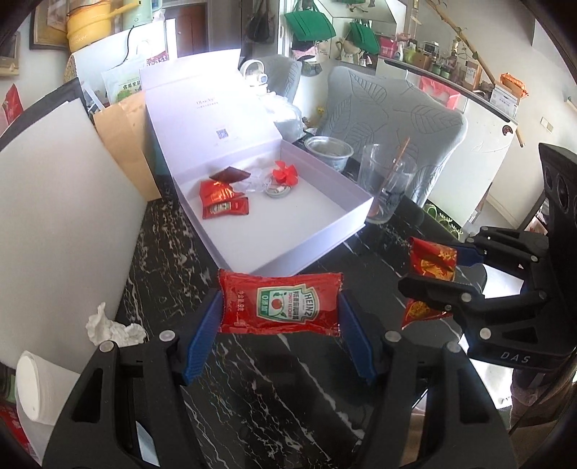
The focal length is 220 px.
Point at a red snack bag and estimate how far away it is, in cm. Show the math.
Location: (259, 305)
Opposite edges: (278, 333), (280, 277)
Size in pixels = √((280 - 278)² + (333 - 277)²) = 56 px
Real size ≈ 3.2 cm
Depth = focal length · real size / size in pixels = 220 · 3.2 / 56 = 12.6 cm
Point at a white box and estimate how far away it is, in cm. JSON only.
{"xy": [199, 95], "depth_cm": 36.2}
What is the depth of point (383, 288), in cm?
26.9
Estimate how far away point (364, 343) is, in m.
0.07
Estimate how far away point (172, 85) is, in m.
0.34
